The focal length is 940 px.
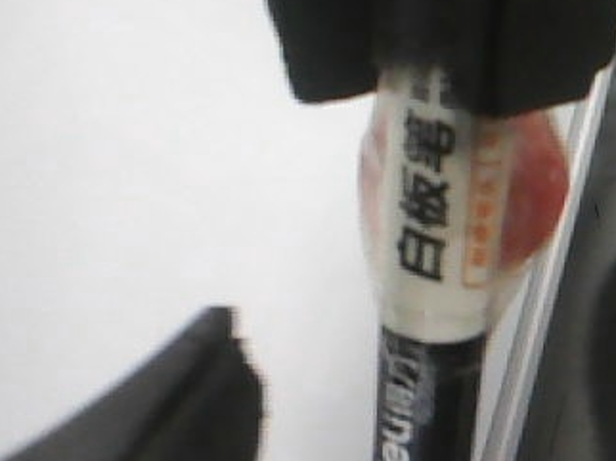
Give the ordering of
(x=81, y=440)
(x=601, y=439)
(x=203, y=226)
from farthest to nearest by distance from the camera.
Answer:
(x=203, y=226) > (x=601, y=439) > (x=81, y=440)

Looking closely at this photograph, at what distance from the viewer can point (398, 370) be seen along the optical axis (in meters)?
0.121

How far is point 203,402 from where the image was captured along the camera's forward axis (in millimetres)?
102

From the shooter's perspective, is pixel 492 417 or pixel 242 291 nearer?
pixel 242 291

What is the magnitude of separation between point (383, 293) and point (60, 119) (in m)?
0.266

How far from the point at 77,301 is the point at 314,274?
93 millimetres

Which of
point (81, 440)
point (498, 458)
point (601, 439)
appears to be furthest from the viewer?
point (498, 458)

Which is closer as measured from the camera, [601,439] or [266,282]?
[601,439]

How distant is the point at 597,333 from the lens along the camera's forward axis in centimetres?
11.6

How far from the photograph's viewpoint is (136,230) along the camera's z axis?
36.8 centimetres

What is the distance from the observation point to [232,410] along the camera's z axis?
4.26 inches

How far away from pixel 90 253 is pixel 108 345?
0.112ft

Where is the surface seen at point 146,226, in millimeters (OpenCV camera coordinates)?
(-61, -2, 369)

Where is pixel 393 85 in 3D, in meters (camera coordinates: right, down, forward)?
(0.009, -0.016, 0.100)

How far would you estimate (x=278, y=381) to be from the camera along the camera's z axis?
0.386 meters

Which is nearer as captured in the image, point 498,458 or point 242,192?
point 242,192

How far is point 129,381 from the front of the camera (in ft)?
0.331

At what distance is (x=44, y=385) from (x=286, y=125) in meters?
0.134

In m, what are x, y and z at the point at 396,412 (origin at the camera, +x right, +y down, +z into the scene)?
(0.012, 0.024, 0.124)

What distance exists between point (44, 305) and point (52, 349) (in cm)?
1.6

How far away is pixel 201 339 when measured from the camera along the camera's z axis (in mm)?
109

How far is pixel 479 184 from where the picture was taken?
0.104m
